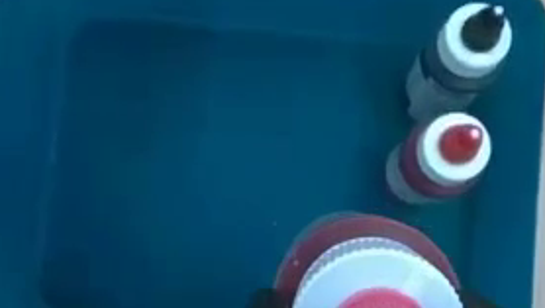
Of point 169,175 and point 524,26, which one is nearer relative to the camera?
point 524,26

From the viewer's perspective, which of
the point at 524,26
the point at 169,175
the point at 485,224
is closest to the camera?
the point at 524,26

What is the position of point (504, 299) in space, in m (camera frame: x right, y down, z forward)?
(0.111, 0.069, 0.292)

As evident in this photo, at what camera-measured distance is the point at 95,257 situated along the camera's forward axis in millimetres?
346

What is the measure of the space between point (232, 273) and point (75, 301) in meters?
0.085

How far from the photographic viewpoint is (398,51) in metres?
0.354

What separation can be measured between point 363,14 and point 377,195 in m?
0.095

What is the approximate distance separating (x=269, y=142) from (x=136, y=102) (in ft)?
0.252

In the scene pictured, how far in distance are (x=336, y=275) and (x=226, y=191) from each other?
0.843 ft

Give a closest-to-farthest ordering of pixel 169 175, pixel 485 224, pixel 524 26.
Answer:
pixel 524 26, pixel 485 224, pixel 169 175

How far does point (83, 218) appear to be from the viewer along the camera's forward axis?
1.147 feet

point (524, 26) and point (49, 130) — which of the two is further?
point (49, 130)

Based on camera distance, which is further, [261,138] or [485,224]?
[261,138]

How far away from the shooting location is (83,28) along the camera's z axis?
36.5cm

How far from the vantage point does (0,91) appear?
305 millimetres

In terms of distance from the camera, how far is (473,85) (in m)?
0.268

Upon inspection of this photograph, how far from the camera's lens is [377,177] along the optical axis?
34.6cm

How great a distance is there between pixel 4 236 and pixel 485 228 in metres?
0.242

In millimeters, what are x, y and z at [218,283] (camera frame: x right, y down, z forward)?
(-29, 70, 341)

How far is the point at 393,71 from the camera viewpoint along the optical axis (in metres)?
0.353

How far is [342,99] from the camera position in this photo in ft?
1.158

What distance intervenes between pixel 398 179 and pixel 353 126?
0.212 feet

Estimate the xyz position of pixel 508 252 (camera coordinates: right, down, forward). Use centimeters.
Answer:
(11.3, 4.7, 29.4)
